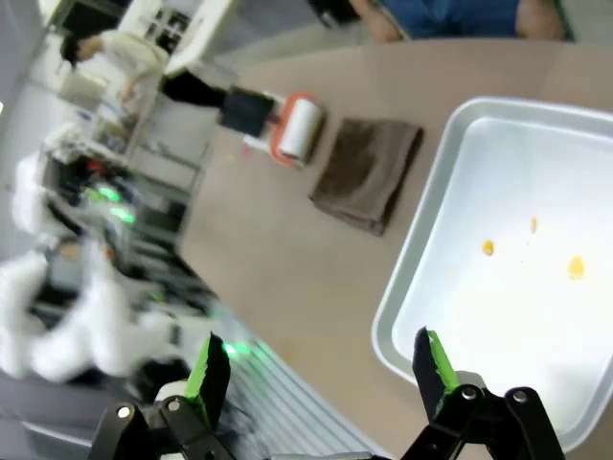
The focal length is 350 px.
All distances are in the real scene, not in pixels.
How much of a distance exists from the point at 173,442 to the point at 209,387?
0.027 metres

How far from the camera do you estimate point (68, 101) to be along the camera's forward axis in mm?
4122

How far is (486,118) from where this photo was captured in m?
0.399

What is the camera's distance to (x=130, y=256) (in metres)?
2.059

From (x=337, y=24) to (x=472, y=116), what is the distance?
2048 mm

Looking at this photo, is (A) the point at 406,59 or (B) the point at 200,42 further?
(B) the point at 200,42

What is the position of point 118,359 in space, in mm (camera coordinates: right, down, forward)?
(-438, 286, 700)

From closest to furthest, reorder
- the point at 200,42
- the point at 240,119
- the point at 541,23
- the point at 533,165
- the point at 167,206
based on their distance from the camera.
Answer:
1. the point at 533,165
2. the point at 541,23
3. the point at 240,119
4. the point at 200,42
5. the point at 167,206

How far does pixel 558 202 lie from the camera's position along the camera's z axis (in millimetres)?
315

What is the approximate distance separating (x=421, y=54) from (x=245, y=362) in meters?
0.787

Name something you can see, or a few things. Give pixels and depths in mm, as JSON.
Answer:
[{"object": "table", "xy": [287, 250], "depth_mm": 634}]

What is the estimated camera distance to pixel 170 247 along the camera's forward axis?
2.393 metres

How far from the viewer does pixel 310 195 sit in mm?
601

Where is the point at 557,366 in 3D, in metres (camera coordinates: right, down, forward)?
(0.259, 0.133, 0.276)

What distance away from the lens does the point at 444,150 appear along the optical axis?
41.6 cm

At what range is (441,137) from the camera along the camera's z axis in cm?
45.1

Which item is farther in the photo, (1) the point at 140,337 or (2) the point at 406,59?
(1) the point at 140,337

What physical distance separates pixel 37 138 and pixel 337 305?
5.541m
